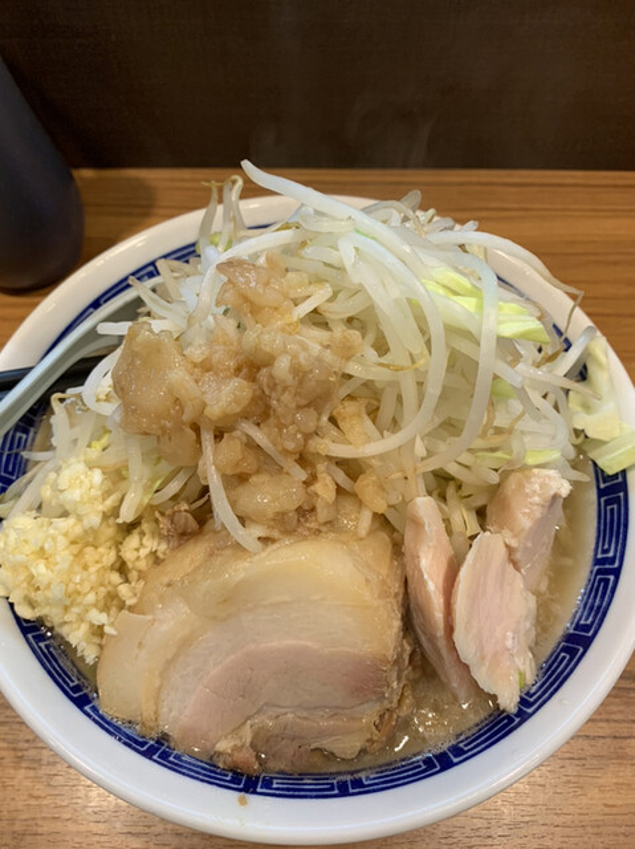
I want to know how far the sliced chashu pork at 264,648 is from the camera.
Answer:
30.8 centimetres.
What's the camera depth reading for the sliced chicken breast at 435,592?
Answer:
30.2 centimetres.
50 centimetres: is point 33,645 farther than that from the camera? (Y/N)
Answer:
N.
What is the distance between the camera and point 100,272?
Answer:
38.8 centimetres.
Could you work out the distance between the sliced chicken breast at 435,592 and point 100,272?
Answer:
18.5 centimetres.
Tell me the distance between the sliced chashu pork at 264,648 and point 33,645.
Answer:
7.6 centimetres.
